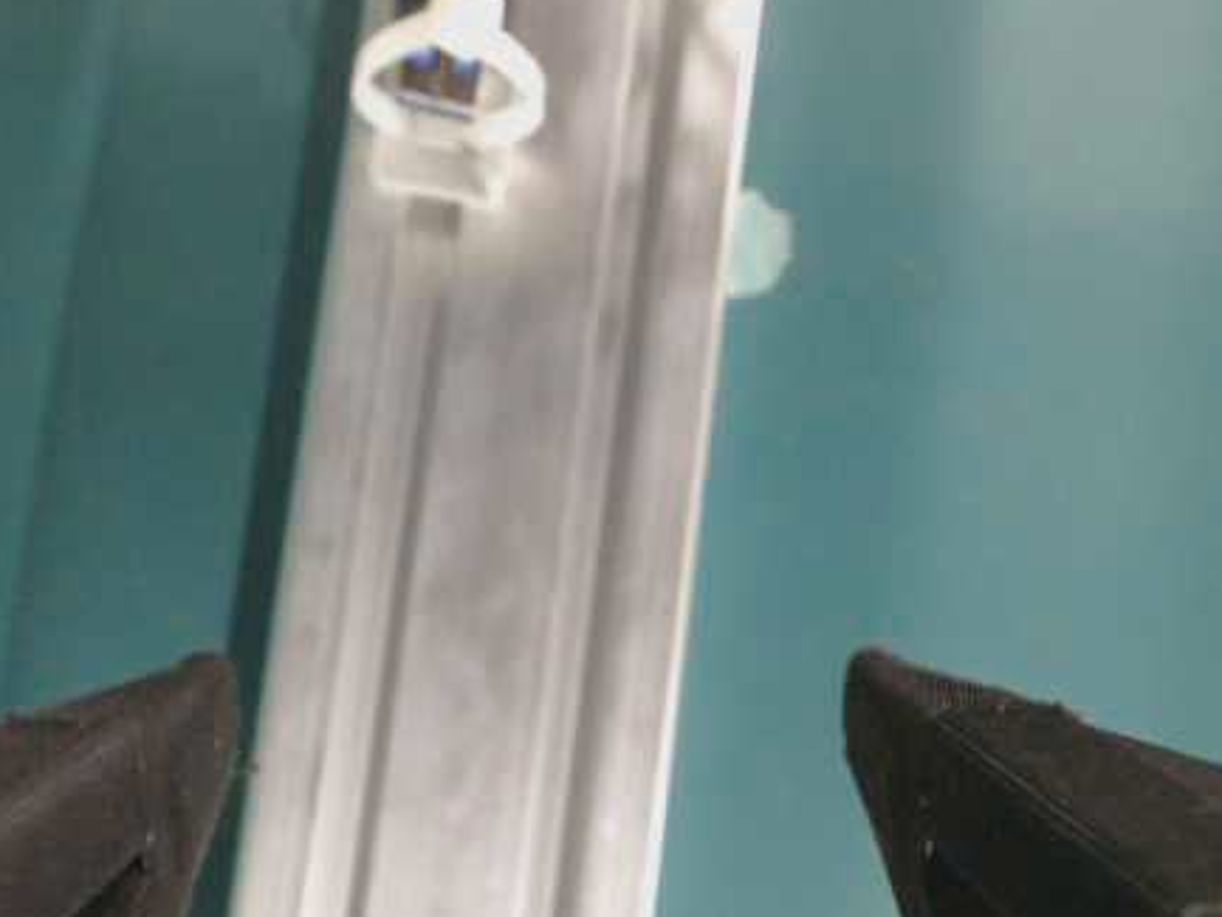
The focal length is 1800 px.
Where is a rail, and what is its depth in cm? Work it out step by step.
Pixel: (484, 788)
Opposite edges: (283, 553), (689, 601)
Size in the image = sqrt((689 - 283)^2 + (601 - 553)^2) = 409 px
True size ≈ 5.9 cm
Distance = focal length * true size / size in the image = 1800 * 5.9 / 409 = 26.0 cm
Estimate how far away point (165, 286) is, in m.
0.290
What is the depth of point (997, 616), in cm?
29.4
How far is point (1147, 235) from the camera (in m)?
0.305
